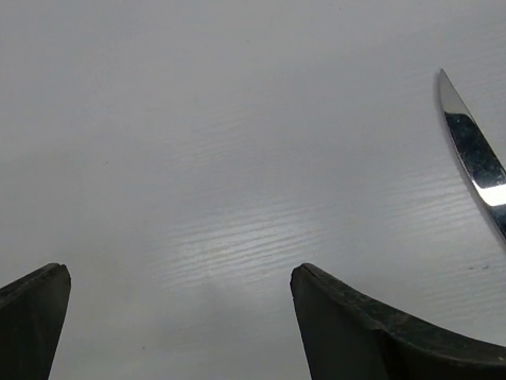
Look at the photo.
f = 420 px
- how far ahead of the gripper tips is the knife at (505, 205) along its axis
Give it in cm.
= 6.4
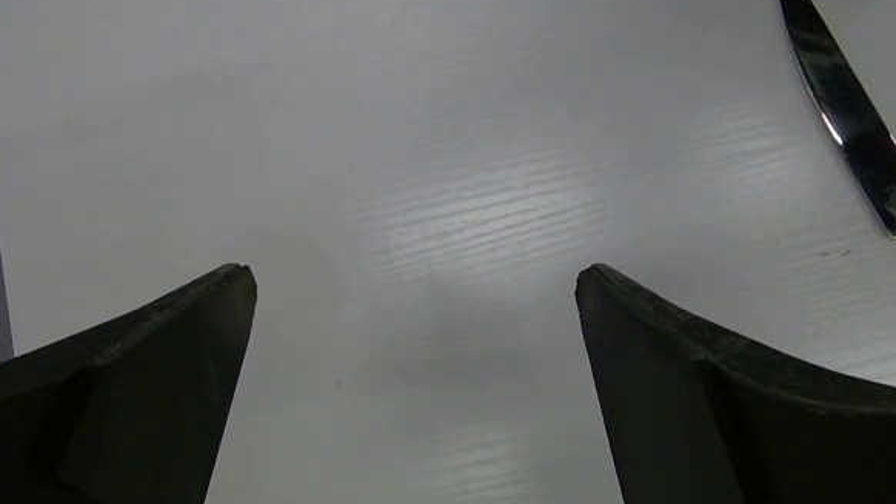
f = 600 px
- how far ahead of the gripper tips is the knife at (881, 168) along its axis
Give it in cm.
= 6.2
